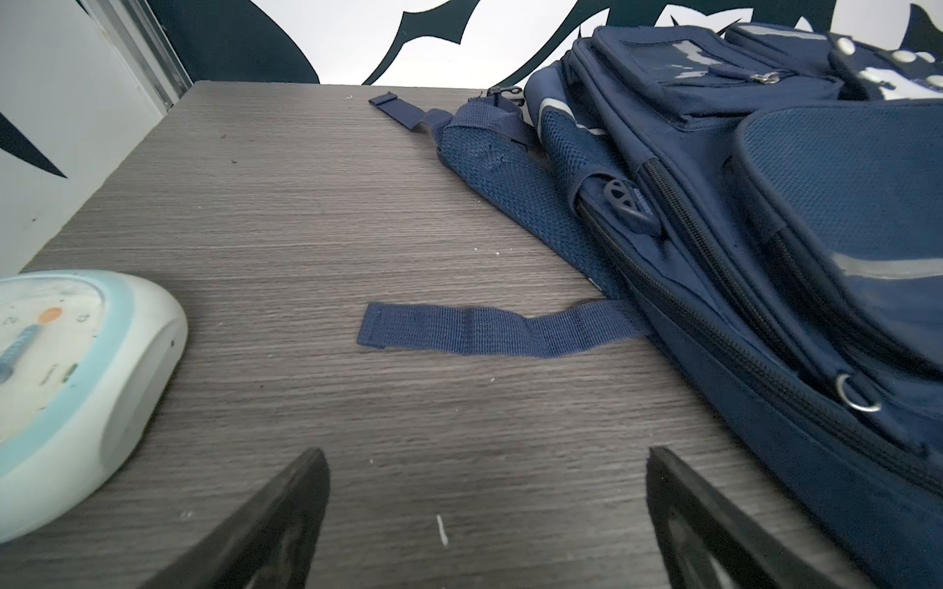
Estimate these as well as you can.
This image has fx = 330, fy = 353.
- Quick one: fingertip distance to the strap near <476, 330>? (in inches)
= 3.6
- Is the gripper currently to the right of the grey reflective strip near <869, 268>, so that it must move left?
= no
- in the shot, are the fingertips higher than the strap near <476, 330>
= no
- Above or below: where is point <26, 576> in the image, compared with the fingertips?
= below
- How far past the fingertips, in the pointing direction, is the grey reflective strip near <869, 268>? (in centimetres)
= 6.3
